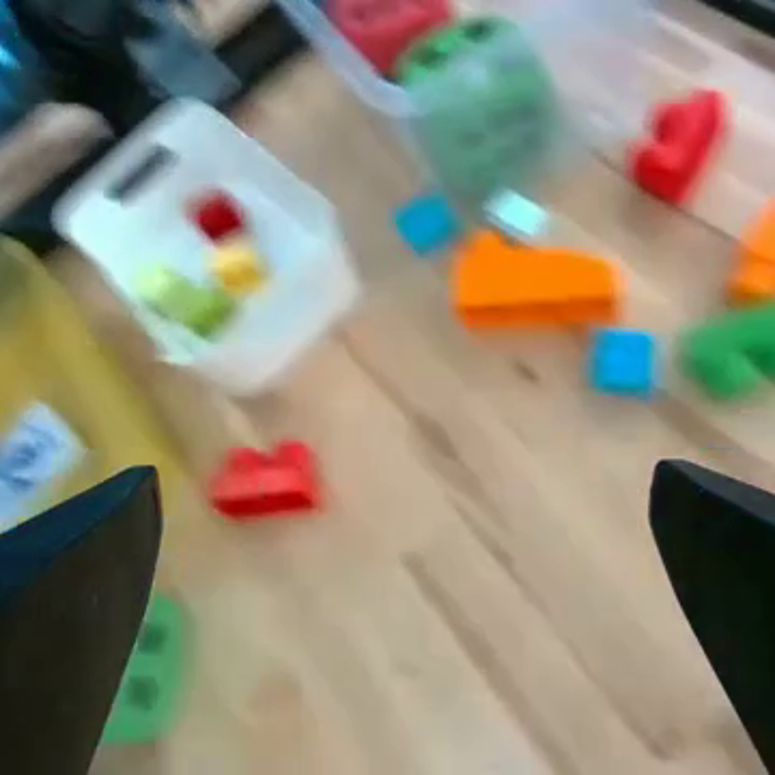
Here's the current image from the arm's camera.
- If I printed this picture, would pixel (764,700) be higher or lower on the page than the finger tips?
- lower
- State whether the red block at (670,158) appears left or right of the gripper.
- right
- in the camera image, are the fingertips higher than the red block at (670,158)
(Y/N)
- N
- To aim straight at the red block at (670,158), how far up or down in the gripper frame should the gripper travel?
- up: 3.5 cm
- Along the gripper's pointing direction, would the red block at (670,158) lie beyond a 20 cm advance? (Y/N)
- Y
